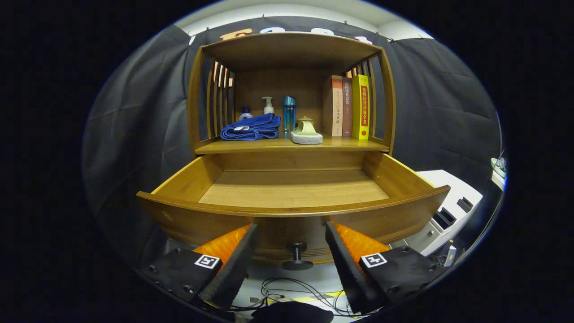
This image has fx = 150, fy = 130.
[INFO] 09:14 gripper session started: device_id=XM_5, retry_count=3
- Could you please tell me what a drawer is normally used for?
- A drawer is normally used for storing things out of sight while keeping them easy to reach.
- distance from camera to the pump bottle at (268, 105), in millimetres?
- around 607 millimetres
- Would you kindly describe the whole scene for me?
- A wooden cabinet with an open drawer stands in front of dark fabric walls, and its shelf holds various items, including books and bottles. Two dark gripper fingers with orange parts and black-and-white markers reach in from the bottom. Some cables lie on the floor below.
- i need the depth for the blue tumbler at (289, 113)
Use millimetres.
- around 608 millimetres
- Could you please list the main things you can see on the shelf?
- Books, bottles, folded blue cloth, a pale item
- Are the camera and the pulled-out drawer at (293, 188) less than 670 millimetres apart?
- yes
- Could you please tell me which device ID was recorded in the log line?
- The device ID recorded in the log line is XM_5.
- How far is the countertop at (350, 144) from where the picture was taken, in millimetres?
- around 372 millimetres
